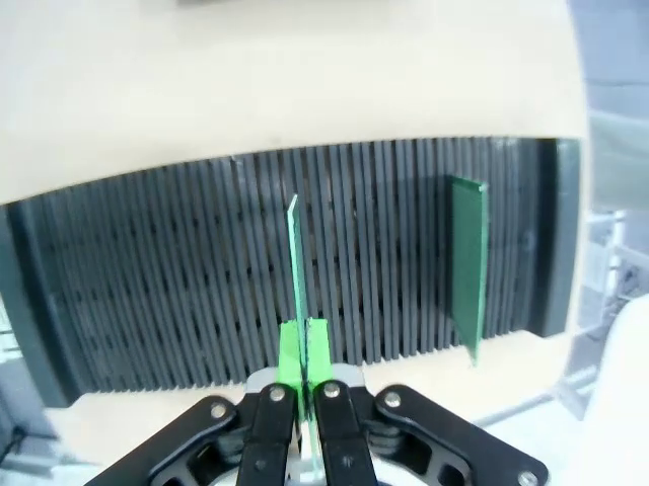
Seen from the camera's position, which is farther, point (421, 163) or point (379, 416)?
point (421, 163)

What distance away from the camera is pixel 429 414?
0.092 metres

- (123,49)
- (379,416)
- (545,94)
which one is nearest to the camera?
(379,416)

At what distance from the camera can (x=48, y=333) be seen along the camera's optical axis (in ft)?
0.776

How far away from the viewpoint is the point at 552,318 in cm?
28.6

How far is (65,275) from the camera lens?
0.240 m

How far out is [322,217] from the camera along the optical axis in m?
0.259

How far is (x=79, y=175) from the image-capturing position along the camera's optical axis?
24.3cm

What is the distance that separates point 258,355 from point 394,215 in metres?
0.152

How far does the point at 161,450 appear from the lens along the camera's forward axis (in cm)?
7.8

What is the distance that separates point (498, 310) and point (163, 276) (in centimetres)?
28.0

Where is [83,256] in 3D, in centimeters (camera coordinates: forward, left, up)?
(24.0, 18.5, -0.5)

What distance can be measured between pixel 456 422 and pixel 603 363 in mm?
497

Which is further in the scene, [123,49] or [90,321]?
[90,321]

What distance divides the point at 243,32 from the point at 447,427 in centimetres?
27.2

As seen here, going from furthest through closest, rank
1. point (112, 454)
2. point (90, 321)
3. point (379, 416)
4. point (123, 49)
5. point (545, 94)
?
point (112, 454) → point (545, 94) → point (90, 321) → point (123, 49) → point (379, 416)

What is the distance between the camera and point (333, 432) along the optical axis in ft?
0.281

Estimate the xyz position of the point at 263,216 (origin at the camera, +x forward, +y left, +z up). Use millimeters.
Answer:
(256, 44, 24)

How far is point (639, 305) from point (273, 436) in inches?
21.95

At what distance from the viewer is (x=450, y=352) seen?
33.1cm

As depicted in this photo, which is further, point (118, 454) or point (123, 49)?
point (118, 454)

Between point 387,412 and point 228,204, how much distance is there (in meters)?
0.193

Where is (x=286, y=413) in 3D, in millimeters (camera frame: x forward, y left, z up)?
(93, 11, -45)
